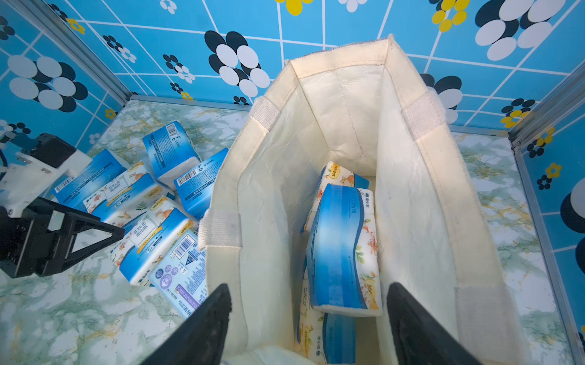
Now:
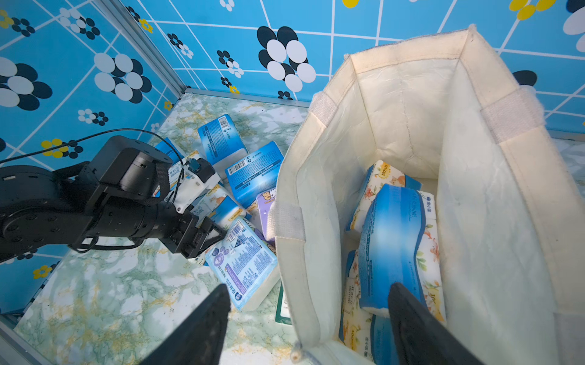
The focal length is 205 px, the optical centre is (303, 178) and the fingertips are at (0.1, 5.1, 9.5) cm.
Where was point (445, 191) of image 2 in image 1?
[380, 186]
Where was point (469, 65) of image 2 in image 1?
[392, 70]
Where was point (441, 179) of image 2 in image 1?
[377, 176]
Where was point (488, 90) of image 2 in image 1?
[406, 93]
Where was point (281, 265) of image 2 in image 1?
[209, 275]
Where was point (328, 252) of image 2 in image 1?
[270, 256]
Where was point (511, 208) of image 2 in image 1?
[427, 198]
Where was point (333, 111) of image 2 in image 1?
[275, 115]
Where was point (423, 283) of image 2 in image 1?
[360, 275]
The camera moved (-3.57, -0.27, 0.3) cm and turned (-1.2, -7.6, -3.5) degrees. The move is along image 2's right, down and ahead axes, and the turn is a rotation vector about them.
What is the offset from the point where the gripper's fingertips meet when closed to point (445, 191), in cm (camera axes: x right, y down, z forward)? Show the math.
Match in image 1: (380, 186)
Lens distortion: small
Corrected for the turn = (380, 186) rotated by (1.2, 7.6, 3.5) degrees = (412, 188)
Disparity in x = 412 - 445 = -33 px
Pixels from centre = 412 - 303 = 109 px
Depth = (focal length * move right - pixels from centre * move ahead) / disparity = (205 * (-3.57) - 109 * 0.3) / (-33) = (-731.85 - 32.7) / (-33) = -764.55 / (-33) = 23.2 cm
Right of the camera ~ 16.0 cm
Down from the camera ~ 1.3 cm
Offset = (right, down, depth) - fingertips = (16.0, 1.3, 23.2) - (0.1, 5.1, 9.5) = (15.9, -3.8, 13.7) cm
Is that point where the fingertips would close? no
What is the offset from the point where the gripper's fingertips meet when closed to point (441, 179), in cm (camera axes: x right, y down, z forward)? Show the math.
Match in image 1: (377, 176)
Lens distortion: small
Corrected for the turn = (377, 176) rotated by (1.2, 7.6, 3.5) degrees = (410, 177)
Disparity in x = 410 - 441 = -31 px
Pixels from centre = 410 - 303 = 107 px
Depth = (focal length * move right - pixels from centre * move ahead) / disparity = (205 * (-3.57) - 107 * 0.3) / (-31) = (-731.85 - 32.1) / (-31) = -763.95 / (-31) = 24.6 cm
Right of the camera = (x - centre x) * depth / focal length = (441 - 303) * 24.6 / 205 = 16.6 cm
Down from the camera = (y - centre y) * depth / focal length = (179 - 178) * 24.6 / 205 = 0.1 cm
Offset = (right, down, depth) - fingertips = (16.6, 0.1, 24.6) - (0.1, 5.1, 9.5) = (16.5, -5.0, 15.1) cm
Is that point where the fingertips would close? no
